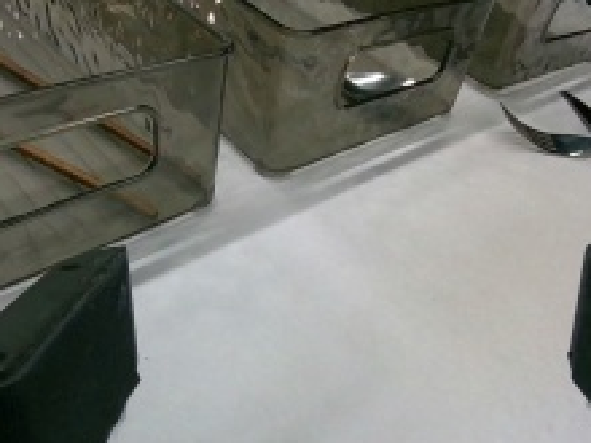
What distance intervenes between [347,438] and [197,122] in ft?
0.42

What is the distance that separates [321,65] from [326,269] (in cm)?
8.9

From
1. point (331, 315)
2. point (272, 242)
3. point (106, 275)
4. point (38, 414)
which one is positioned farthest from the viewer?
point (272, 242)

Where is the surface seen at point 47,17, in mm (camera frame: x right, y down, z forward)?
(-141, -116, 337)

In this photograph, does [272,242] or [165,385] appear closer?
[165,385]

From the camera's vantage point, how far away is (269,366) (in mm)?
206

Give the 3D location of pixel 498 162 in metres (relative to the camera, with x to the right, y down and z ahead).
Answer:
(0.117, -0.034, 0.333)

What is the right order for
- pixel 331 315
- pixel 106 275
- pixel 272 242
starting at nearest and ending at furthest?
pixel 106 275 < pixel 331 315 < pixel 272 242

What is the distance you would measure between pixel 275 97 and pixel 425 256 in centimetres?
9.8

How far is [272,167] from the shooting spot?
284 millimetres

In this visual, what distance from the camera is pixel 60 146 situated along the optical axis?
0.910ft

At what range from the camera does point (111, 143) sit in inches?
11.23

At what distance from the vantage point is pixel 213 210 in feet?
0.87

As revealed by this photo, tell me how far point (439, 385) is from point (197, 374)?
3.44 inches

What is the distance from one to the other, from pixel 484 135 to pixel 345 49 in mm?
134

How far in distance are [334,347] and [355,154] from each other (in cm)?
13.1

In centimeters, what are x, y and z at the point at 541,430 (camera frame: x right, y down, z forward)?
(8.8, 7.5, 20.3)

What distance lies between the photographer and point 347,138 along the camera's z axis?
1.002 ft

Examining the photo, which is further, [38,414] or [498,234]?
[498,234]

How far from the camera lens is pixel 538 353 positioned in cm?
23.0

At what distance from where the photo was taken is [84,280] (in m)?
0.09

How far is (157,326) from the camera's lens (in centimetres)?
21.2

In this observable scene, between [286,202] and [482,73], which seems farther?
[482,73]
